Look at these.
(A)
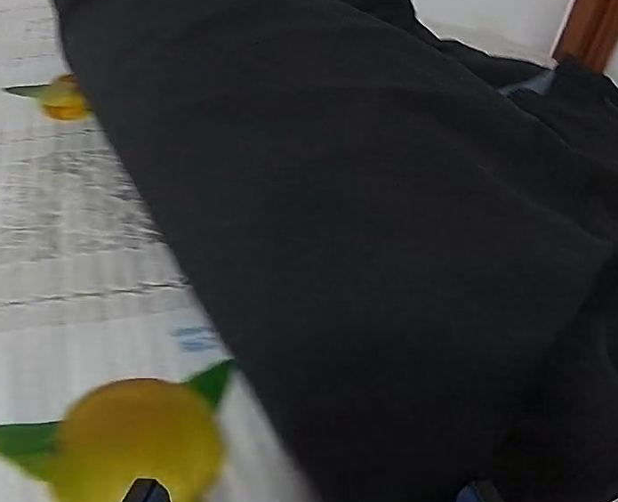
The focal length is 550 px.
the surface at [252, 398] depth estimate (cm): 15
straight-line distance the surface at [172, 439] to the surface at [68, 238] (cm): 9
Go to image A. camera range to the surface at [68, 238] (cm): 19
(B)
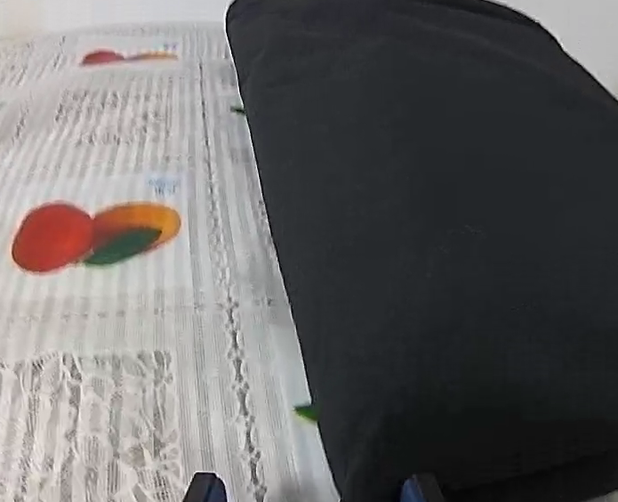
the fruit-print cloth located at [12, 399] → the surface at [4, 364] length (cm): 2
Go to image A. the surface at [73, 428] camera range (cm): 13
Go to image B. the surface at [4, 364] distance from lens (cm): 18
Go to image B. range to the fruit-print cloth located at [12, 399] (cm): 17
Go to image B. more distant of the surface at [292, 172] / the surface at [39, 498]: surface at [292, 172]
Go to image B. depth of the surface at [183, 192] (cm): 28
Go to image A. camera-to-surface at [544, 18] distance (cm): 65
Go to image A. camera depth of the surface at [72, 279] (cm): 17
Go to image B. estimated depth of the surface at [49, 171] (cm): 29
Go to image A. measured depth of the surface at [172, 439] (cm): 14
